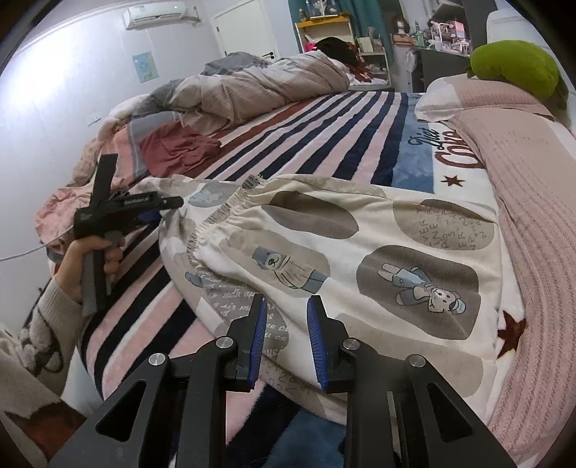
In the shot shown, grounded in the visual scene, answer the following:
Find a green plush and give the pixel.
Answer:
(518, 68)

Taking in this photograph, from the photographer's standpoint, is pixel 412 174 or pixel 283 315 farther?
pixel 412 174

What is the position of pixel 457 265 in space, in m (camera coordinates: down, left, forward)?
(0.016, -0.144, 0.141)

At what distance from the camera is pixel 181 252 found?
249 mm

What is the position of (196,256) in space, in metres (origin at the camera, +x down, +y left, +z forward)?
(0.012, 0.096, 0.232)

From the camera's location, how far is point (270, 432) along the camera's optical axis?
111 millimetres

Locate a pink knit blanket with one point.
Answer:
(532,202)

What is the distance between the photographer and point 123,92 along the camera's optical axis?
4.999 feet

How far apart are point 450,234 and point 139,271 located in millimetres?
373

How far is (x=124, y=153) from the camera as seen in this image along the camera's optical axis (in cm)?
57.1

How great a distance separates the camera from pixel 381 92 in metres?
0.840

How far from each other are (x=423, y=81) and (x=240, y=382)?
234.3 cm

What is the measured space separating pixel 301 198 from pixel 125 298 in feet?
0.843

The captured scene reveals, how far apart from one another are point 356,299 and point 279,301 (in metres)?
0.057

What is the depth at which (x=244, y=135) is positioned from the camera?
2.042ft

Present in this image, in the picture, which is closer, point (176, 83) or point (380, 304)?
point (380, 304)

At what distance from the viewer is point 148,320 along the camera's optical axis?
20.1 centimetres

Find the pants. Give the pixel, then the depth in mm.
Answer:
(342,259), 183 mm

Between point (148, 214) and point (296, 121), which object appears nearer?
point (148, 214)

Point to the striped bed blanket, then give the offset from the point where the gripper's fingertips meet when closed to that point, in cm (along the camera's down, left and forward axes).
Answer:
(324,126), offset (-36.1, -11.3, 40.7)

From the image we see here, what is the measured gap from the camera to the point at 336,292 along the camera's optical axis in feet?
0.536

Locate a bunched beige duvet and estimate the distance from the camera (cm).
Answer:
[259, 86], 70.5 cm
